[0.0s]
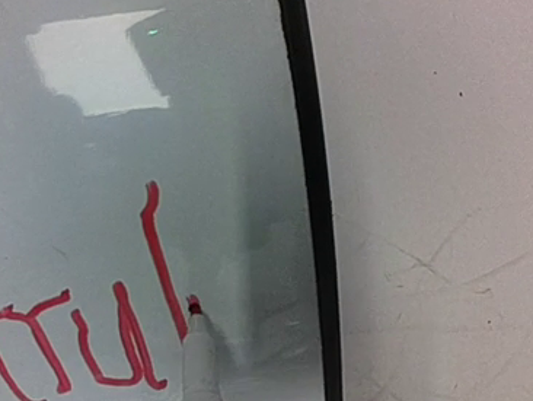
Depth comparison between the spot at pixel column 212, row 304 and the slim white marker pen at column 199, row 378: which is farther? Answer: My answer is the spot at pixel column 212, row 304.
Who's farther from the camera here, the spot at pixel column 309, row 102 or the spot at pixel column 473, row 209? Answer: the spot at pixel column 473, row 209
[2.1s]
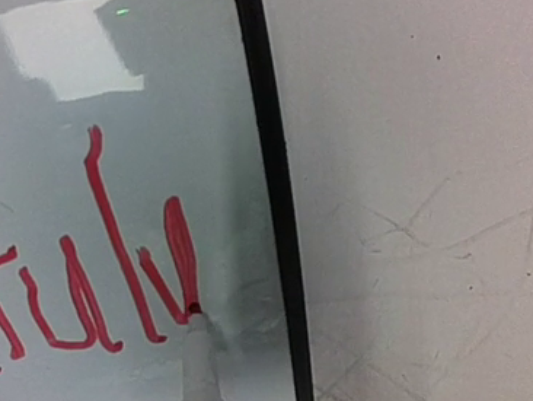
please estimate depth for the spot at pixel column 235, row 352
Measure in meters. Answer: The camera is 0.141 meters from the spot at pixel column 235, row 352.
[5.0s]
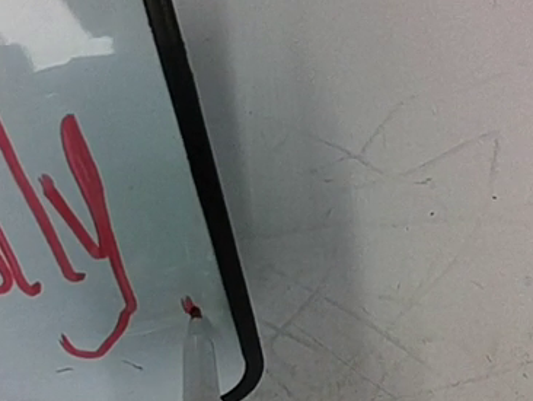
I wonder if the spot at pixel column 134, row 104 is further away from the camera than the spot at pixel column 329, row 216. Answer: no
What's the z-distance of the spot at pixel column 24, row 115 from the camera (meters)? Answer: Close to 0.103 meters.
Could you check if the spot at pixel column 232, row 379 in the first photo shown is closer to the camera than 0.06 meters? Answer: no
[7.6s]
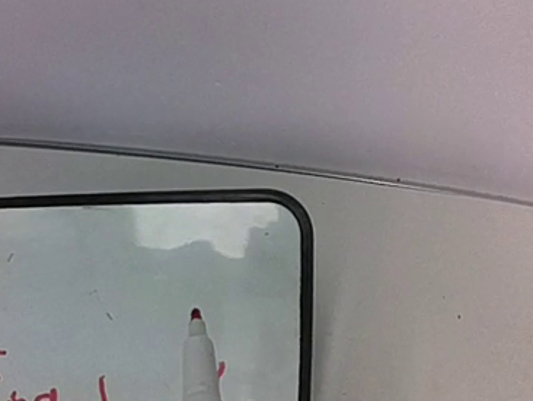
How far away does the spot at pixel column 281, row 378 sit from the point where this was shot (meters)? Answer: The camera is 0.232 meters from the spot at pixel column 281, row 378.
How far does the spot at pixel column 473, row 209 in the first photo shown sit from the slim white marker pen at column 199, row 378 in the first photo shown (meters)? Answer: About 0.207 meters, straight-line.
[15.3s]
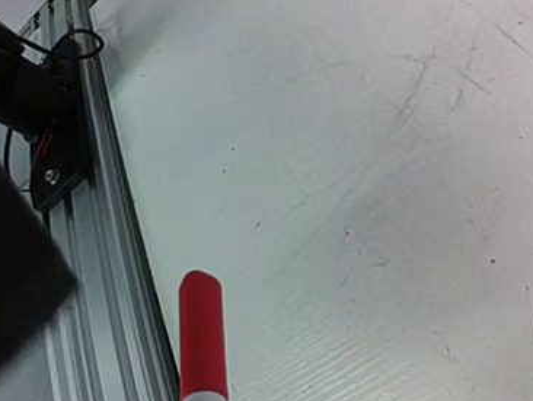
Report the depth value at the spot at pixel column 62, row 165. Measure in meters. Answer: It's roughly 0.393 meters from the lens.
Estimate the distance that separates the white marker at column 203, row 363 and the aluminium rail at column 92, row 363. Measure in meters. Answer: About 0.233 meters.
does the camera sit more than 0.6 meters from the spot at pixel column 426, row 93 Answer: no
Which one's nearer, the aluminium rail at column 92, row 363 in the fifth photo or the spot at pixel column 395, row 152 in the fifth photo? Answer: It's the spot at pixel column 395, row 152 in the fifth photo.
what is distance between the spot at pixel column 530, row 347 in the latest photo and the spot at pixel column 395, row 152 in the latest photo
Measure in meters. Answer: About 0.122 meters.
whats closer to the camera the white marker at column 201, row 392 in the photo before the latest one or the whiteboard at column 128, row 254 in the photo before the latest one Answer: I'd say the white marker.
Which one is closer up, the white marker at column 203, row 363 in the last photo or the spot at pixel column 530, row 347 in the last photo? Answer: That would be the white marker at column 203, row 363 in the last photo.
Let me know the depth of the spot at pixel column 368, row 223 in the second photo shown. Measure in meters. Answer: Somewhere near 0.245 meters.
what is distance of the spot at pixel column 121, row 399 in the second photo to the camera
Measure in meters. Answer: Its depth is about 0.144 meters.
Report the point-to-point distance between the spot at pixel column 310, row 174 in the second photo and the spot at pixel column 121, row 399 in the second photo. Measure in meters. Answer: Estimated: 0.156 meters.
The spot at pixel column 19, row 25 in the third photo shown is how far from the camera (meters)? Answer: 0.094 meters from the camera.
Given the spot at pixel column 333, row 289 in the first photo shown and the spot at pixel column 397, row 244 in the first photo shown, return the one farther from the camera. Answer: It's the spot at pixel column 397, row 244 in the first photo shown.
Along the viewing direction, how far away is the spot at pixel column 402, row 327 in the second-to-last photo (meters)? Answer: 0.408 meters from the camera.
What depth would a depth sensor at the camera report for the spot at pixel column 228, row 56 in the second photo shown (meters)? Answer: About 0.107 meters.
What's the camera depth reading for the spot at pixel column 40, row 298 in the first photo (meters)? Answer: Roughly 0.131 meters.
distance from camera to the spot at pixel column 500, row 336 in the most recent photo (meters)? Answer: The camera is 0.200 meters from the spot at pixel column 500, row 336 in the most recent photo.
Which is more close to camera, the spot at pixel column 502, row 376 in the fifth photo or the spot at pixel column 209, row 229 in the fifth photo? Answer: the spot at pixel column 502, row 376 in the fifth photo
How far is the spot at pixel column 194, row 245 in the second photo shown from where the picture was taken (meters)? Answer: Roughly 0.126 meters.
